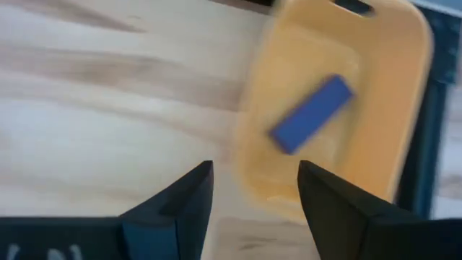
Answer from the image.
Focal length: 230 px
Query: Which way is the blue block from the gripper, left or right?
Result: right
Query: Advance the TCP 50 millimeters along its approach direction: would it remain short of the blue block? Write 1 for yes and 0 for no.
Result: 1
